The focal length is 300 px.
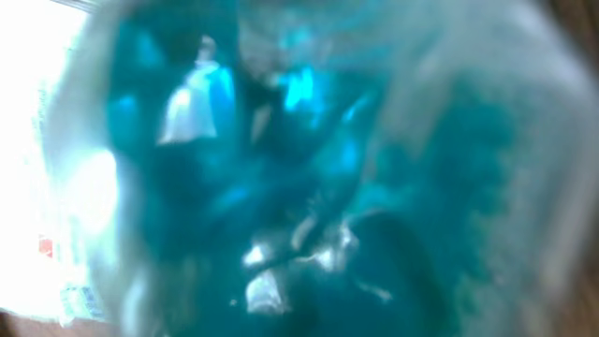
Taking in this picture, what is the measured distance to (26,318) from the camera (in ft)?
0.381

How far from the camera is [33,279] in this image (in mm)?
109

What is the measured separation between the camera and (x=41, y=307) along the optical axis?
114 mm
